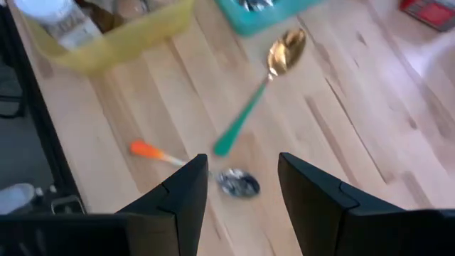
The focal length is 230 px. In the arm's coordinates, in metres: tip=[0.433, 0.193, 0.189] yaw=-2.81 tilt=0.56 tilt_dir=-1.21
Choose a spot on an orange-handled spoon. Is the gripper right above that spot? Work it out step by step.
Orange-handled spoon: pixel (238, 183)
Spot straight below the gripper: (236, 171)
Offset right in the picture: about 0.001 m
Offset up in the picture: about -0.014 m
Picture right, in the arm's axes = (cos(yaw), sin(yaw)) = (cos(-2.81), sin(-2.81)) = (-0.946, -0.326)
Picture up, in the arm's axes = (-sin(yaw), cos(yaw)) = (0.326, -0.946)
Move = offset right * picture right + offset up * picture up = 0.001 * (-0.946, -0.326) + (-0.014) * (0.326, -0.946) = (-0.006, 0.013) m
Target = tip + move = (0.433, 0.193) + (-0.006, 0.013) = (0.427, 0.206) m
Distance to move = sqrt((-0.006)^2 + 0.013^2) = 0.014 m
Lined up (within 0.02 m)? 0.014 < 0.02, so yes
